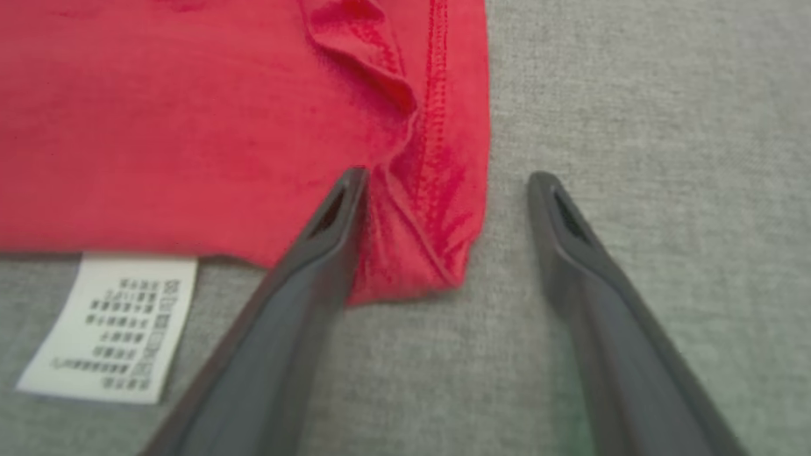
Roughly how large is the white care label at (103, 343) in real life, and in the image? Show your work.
True size ~ 3.1 cm
Edge pixels: (87, 400), (129, 255)
Size in the image = sqrt((129 - 87)**2 + (400 - 255)**2) = 151 px
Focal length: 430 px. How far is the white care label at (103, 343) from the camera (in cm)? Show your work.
Distance from the camera = focal length * true size / size in the image = 430 * 3.1 / 151 = 8.8 cm
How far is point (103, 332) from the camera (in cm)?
8.1
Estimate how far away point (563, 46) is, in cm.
12.7
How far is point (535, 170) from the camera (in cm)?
10.4
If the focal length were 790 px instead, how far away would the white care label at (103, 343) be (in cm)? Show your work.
Distance from the camera = focal length * true size / size in the image = 790 * 3.1 / 151 = 16.2 cm
